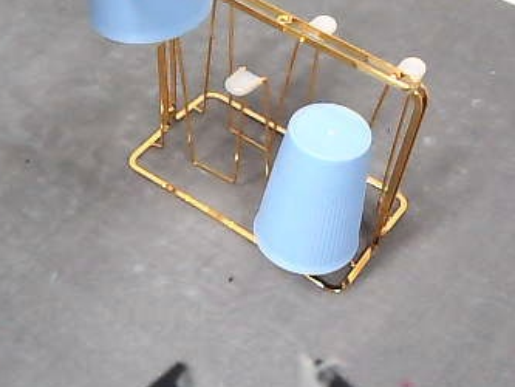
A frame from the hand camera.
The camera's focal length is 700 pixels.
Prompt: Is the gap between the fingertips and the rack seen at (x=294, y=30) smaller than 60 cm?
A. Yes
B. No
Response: A

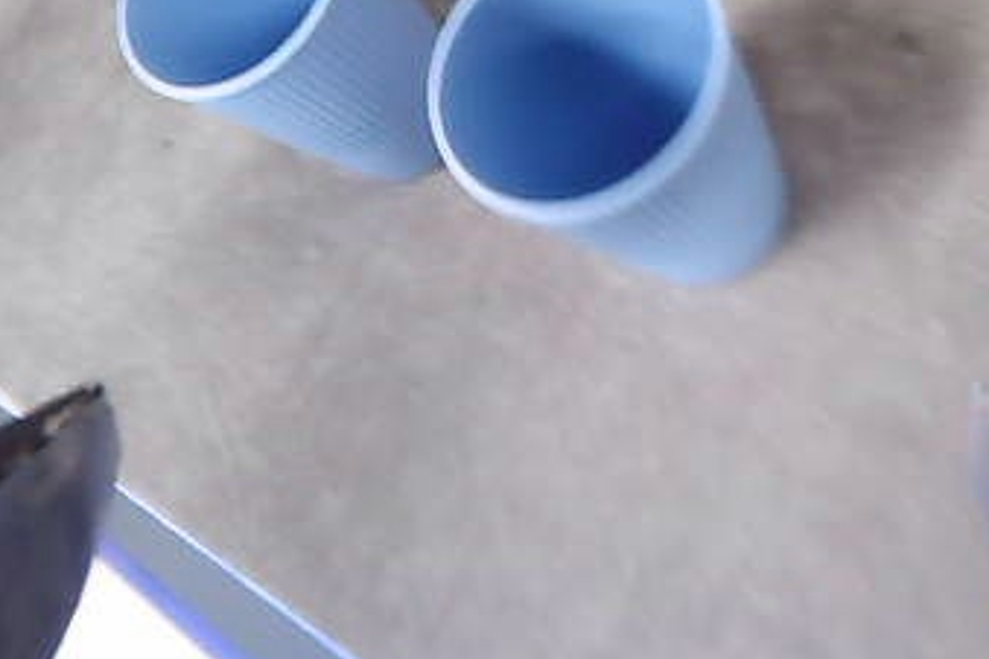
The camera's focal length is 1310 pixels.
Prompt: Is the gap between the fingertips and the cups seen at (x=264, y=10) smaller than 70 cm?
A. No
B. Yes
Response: B

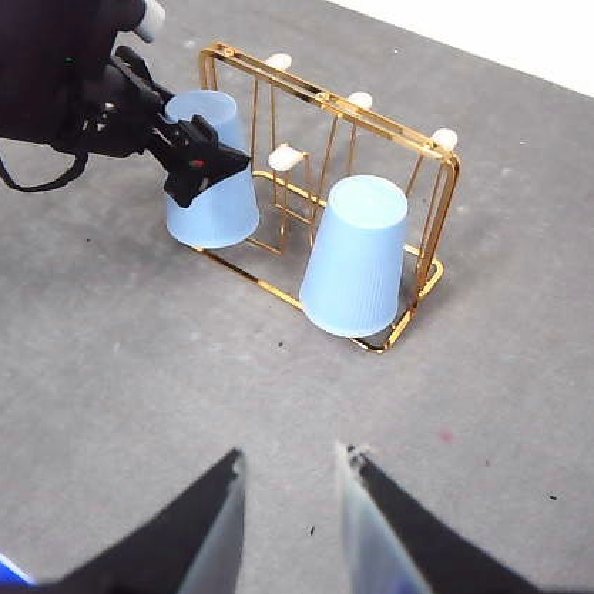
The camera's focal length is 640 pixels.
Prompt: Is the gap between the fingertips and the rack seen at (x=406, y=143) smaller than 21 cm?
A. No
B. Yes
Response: A

